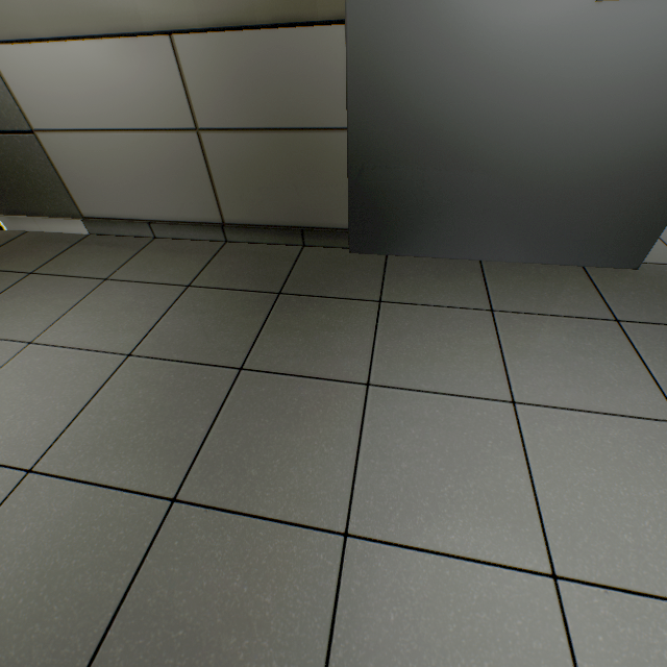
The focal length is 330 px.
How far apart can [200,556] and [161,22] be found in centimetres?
197

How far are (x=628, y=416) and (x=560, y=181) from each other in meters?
1.02

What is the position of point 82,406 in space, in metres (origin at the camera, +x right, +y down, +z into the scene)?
(-0.91, 0.27, 1.21)

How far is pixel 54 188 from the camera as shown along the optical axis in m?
2.09

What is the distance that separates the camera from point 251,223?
6.53 feet

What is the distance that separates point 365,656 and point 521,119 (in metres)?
1.82

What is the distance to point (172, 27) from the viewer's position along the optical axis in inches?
54.6

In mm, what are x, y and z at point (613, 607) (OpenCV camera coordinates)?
(626, 612, 746)

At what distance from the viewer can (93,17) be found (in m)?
1.41

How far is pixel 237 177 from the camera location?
1.82 meters

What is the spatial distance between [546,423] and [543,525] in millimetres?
331

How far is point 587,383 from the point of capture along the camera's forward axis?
1190mm

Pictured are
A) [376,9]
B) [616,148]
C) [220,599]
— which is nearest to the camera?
[220,599]

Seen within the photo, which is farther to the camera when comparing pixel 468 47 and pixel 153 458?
pixel 468 47

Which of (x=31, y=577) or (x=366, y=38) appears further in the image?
(x=366, y=38)

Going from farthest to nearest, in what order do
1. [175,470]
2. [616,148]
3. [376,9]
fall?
[616,148], [376,9], [175,470]

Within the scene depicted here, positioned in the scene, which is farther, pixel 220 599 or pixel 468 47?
pixel 468 47

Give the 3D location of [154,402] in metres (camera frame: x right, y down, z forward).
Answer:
(-0.65, 0.25, 1.21)

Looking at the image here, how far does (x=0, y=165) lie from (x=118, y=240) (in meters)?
0.78

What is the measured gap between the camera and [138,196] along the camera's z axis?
2.01m

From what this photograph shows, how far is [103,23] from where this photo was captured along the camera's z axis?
1421mm

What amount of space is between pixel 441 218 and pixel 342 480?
134 cm

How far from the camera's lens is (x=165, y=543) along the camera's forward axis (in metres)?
0.88
